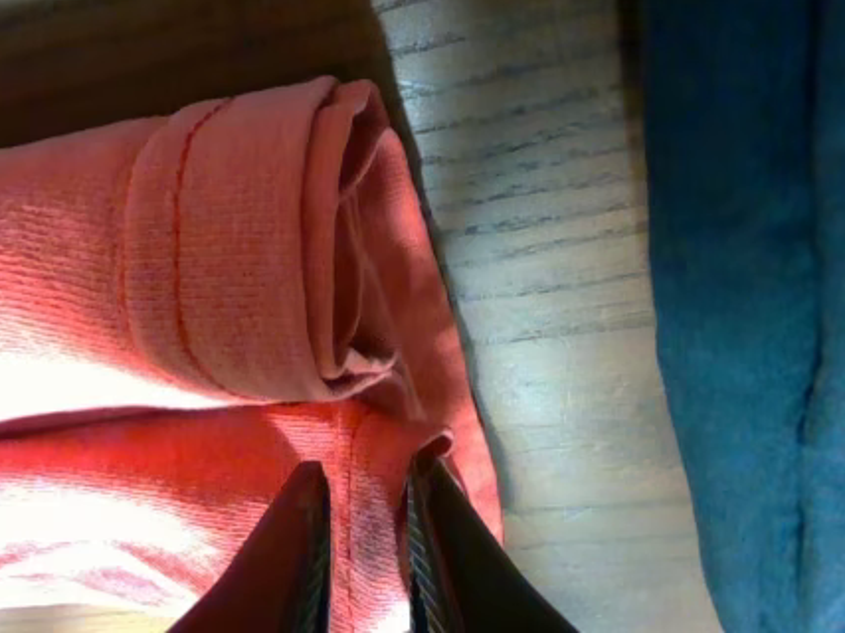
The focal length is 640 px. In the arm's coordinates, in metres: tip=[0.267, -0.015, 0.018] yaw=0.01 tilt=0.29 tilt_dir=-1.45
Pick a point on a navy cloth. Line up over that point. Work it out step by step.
Navy cloth: at (826, 22)
Going straight down, the gripper lands at: (362, 509)
Offset right in the picture ≈ 0.037 m
Offset up in the picture ≈ 0.070 m
Picture right, in the arm's axes = (cos(yaw), sin(yaw)) = (cos(0.01), sin(0.01)) = (1.000, 0.010)
Picture up, in the arm's axes = (-sin(yaw), cos(yaw)) = (-0.010, 1.000)
Move = offset right × picture right + offset up × picture up = 0.037 × (1.000, 0.010) + 0.070 × (-0.010, 1.000) = (0.036, 0.070) m
Target = tip + move = (0.267, -0.015) + (0.036, 0.070) = (0.303, 0.055) m
Distance to move = √(0.036² + 0.070²) = 0.079 m
Lined up to begin with (within 0.02 m)? 0.079 ≥ 0.02, so no
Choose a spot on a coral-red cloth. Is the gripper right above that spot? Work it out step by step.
Coral-red cloth: at (86, 323)
Going straight down, the gripper lands at: (362, 509)
Offset right in the picture ≈ -0.027 m
Offset up in the picture ≈ 0.043 m
Picture right, in the arm's axes = (cos(yaw), sin(yaw)) = (cos(0.01), sin(0.01)) = (1.000, 0.010)
Picture up, in the arm's axes = (-sin(yaw), cos(yaw)) = (-0.010, 1.000)
Move = offset right × picture right + offset up × picture up = -0.027 × (1.000, 0.010) + 0.043 × (-0.010, 1.000) = (-0.027, 0.043) m
Target = tip + move = (0.267, -0.015) + (-0.027, 0.043) = (0.240, 0.028) m
Distance to move = √((-0.027)² + 0.043²) = 0.051 m
Lined up (within 0.02 m)? 0.051 ≥ 0.02, so no
